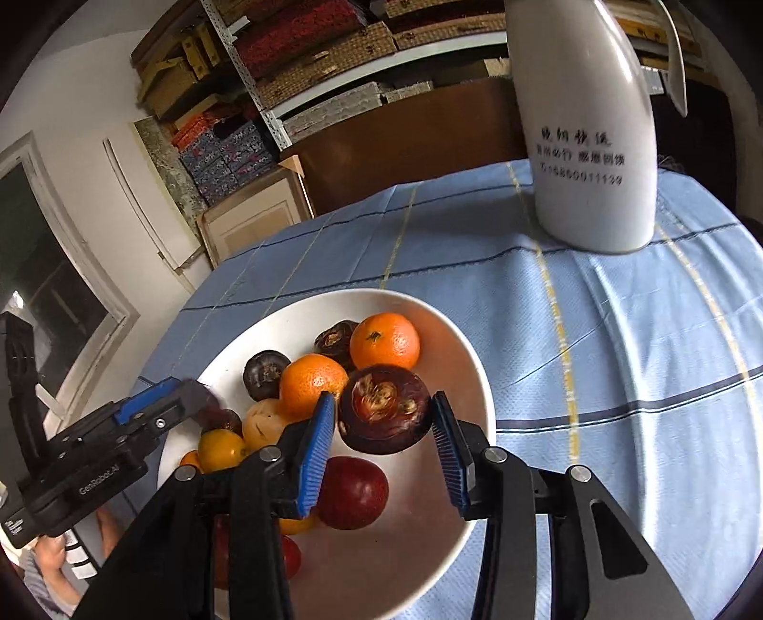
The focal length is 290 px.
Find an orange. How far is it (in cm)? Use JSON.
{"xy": [385, 338], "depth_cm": 17.3}
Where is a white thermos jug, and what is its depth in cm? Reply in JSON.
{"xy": [589, 147], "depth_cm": 15.3}
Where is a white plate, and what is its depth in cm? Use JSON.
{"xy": [366, 573], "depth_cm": 10.7}
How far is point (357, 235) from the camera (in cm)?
40.0
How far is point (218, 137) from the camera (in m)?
1.021
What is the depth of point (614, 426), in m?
0.119
